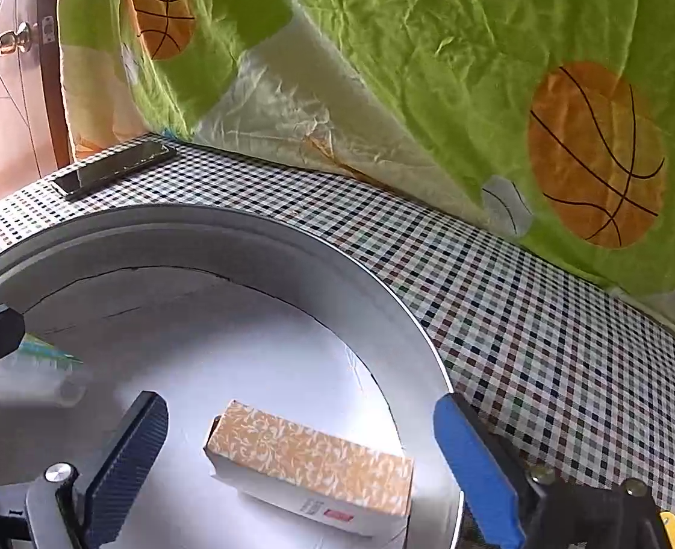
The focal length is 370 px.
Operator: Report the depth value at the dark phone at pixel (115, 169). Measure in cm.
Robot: About 37.6 cm
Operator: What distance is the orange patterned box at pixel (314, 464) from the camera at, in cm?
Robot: About 12.0 cm
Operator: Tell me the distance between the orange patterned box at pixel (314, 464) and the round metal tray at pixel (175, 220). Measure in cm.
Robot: About 17.2 cm
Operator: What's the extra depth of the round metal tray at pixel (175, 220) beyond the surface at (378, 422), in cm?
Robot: About 3.7 cm
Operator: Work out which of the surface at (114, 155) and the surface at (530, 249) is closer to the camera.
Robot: The surface at (530, 249)
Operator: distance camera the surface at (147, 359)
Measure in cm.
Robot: About 19.1 cm
